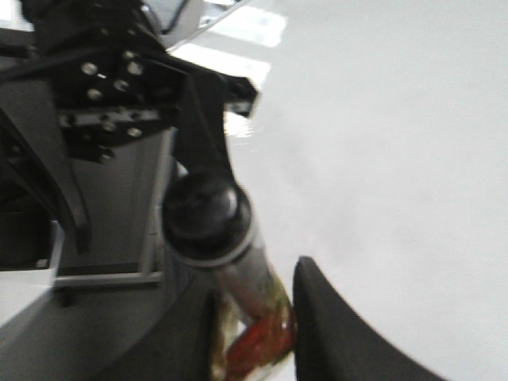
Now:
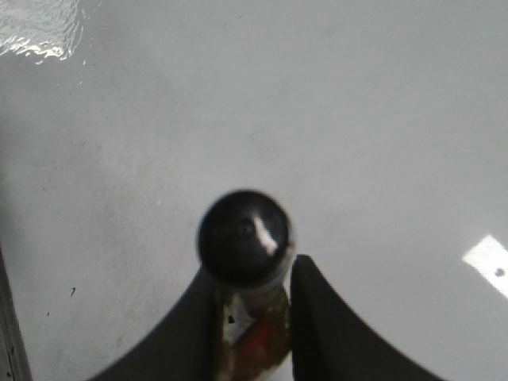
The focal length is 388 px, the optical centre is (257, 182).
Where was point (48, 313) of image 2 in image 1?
hidden
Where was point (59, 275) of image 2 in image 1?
hidden
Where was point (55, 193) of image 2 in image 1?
hidden
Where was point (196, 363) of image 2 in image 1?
on the gripper
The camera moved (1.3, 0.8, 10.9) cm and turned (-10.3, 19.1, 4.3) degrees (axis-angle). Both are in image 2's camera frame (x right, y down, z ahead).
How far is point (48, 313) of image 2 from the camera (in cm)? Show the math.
In image 1: hidden, so can't triangulate
Depth by eye ~ 21.0 cm
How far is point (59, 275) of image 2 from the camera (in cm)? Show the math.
In image 1: hidden, so can't triangulate
Depth by eye ~ 21.9 cm
